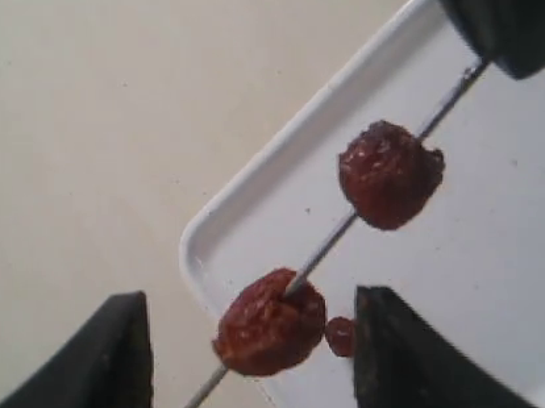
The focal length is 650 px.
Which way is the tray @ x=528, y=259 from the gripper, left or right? right
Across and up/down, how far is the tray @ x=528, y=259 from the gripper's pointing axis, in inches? right by 5.2 in / down by 3.0 in
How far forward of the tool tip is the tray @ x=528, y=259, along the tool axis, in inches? 6.6 in
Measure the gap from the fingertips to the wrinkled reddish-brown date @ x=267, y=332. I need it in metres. 0.016 m
